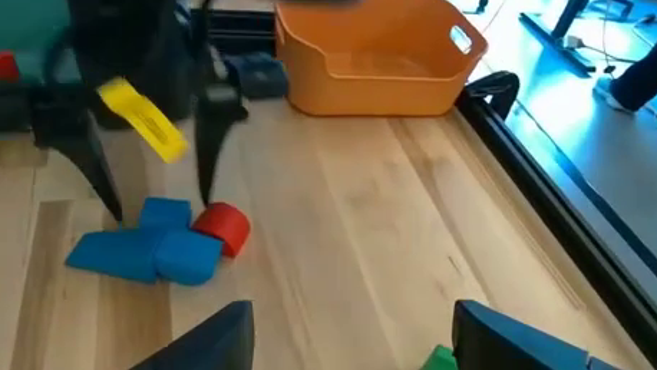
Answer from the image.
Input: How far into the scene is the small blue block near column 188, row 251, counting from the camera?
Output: 30.1 cm
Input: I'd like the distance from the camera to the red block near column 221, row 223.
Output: 32.2 cm
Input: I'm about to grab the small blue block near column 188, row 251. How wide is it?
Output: 3.9 cm
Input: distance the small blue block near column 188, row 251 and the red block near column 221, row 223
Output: 3.3 cm
